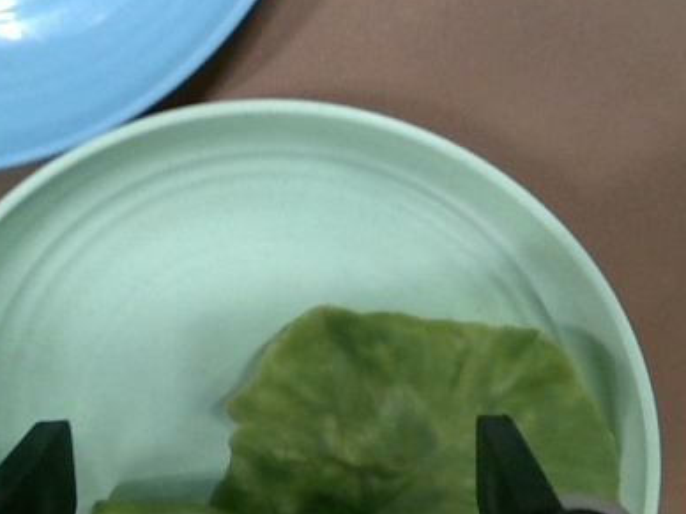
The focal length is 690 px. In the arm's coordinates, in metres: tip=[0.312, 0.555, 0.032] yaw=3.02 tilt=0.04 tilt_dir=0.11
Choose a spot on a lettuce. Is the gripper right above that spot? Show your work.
Lettuce: pixel (370, 468)
Going straight down, the gripper lands at: (284, 389)
Offset right in the picture ≈ 0.023 m
Offset up in the picture ≈ -0.025 m
Picture right, in the arm's axes = (cos(yaw), sin(yaw)) = (cos(3.02), sin(3.02)) = (-0.993, 0.121)
Picture up, in the arm's axes = (-sin(yaw), cos(yaw)) = (-0.121, -0.993)
Move = offset right × picture right + offset up × picture up = 0.023 × (-0.993, 0.121) + (-0.025) × (-0.121, -0.993) = (-0.020, 0.028) m
New position = tip + move = (0.312, 0.555) + (-0.020, 0.028) = (0.292, 0.583) m
Length of the move = √((-0.020)² + 0.028²) = 0.034 m
Lined up (within 0.02 m)? 0.034 ≥ 0.02, so no
